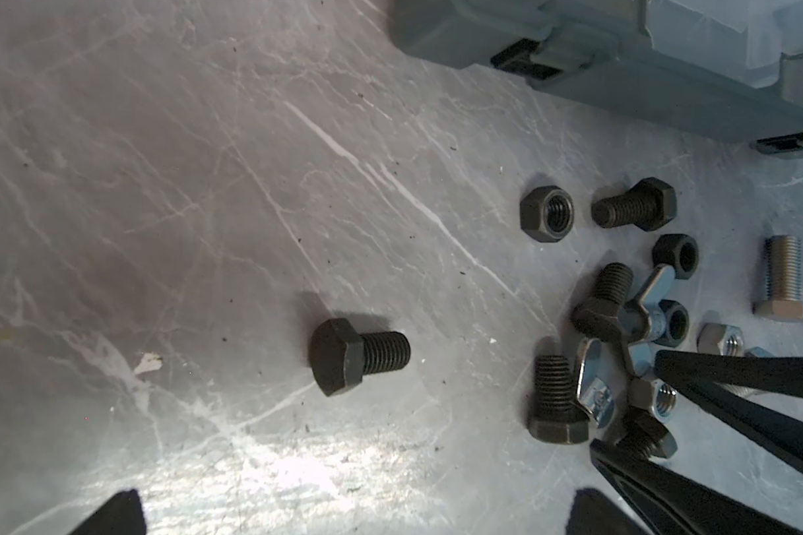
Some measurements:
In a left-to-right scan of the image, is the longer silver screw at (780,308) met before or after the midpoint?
after
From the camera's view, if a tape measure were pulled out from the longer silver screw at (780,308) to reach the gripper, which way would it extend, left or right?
left
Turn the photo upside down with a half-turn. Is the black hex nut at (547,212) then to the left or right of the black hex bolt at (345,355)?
left
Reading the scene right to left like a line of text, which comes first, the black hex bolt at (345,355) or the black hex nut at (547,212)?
the black hex nut
